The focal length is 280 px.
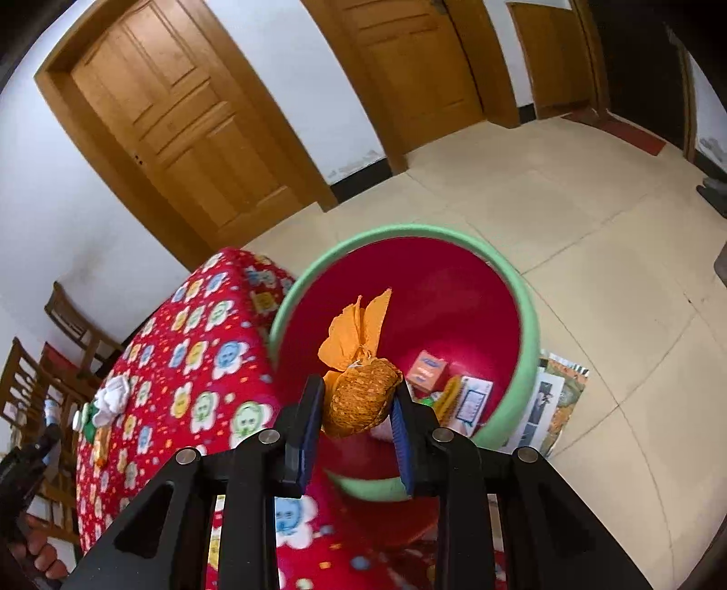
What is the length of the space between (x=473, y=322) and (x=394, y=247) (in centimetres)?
13.7

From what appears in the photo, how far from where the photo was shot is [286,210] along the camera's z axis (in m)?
1.620

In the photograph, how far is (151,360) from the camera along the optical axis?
0.305 m

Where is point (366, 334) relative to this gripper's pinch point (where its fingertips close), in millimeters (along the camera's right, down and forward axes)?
(3, -26, 0)

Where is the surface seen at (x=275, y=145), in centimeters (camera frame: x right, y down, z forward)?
(-45.5, -91.4, 131.9)

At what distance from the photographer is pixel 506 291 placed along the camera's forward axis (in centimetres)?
19.7

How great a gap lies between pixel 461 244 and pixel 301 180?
1517mm

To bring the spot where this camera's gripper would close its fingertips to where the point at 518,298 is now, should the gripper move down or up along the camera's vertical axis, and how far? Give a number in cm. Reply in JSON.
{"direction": "up", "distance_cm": 4.5}

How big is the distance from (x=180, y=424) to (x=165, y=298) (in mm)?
1794

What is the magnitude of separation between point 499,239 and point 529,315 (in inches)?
34.03

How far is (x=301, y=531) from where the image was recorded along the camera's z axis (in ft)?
0.376

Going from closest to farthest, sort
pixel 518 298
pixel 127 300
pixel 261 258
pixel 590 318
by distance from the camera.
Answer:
pixel 518 298, pixel 261 258, pixel 590 318, pixel 127 300

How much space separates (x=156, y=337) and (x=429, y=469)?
0.415m

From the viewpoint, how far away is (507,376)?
324 millimetres

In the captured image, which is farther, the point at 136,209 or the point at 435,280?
the point at 136,209

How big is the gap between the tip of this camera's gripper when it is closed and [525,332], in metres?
0.111

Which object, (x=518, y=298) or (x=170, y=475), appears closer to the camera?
(x=170, y=475)

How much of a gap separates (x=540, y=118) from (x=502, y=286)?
2.003m

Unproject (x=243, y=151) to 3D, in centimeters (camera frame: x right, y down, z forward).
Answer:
(-63.6, -88.9, 129.7)

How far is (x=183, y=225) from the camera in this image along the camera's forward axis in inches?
56.95

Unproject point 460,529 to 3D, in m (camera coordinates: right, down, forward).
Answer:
(0.022, 0.046, 0.043)

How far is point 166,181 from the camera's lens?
124.8 cm

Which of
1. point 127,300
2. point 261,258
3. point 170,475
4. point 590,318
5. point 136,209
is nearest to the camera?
point 170,475

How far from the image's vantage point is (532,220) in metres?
0.866

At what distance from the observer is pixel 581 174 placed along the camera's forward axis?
87.2cm

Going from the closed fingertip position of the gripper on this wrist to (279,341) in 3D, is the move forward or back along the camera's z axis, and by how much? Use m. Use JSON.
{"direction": "forward", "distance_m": 0.146}

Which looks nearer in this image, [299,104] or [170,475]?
[170,475]
